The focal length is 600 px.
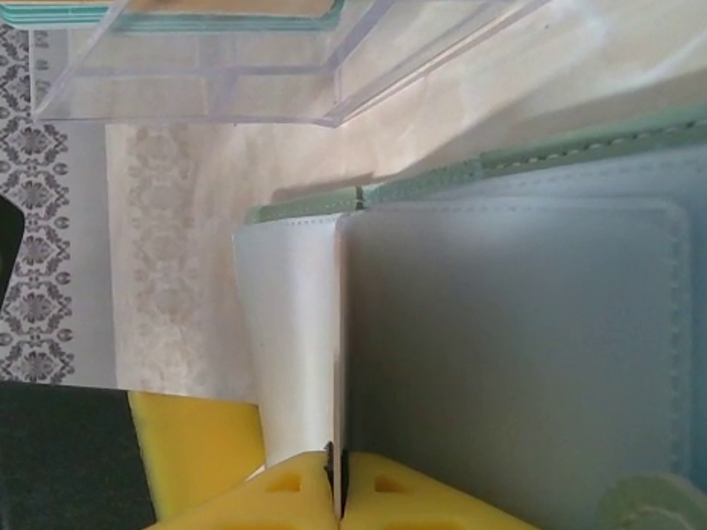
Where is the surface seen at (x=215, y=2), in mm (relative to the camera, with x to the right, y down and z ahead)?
(-21, -40, 90)

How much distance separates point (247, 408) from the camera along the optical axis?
0.524ft

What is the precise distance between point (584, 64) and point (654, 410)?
0.044 metres

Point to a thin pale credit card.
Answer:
(339,399)

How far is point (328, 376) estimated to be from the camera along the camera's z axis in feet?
0.439

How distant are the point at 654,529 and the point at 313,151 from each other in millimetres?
113

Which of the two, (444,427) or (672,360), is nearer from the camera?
(672,360)

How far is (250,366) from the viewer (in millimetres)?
201

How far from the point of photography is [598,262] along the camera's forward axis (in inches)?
2.90

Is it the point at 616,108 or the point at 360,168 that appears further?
the point at 360,168

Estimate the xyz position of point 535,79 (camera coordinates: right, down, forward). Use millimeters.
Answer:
(26, -26, 85)

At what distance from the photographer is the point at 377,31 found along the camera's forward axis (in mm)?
123

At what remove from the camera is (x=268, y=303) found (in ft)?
0.530

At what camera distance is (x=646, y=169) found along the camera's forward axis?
2.67 inches

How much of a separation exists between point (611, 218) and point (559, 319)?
0.015 metres

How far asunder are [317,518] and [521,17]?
0.074 metres

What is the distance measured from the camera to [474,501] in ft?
0.244

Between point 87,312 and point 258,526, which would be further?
point 87,312
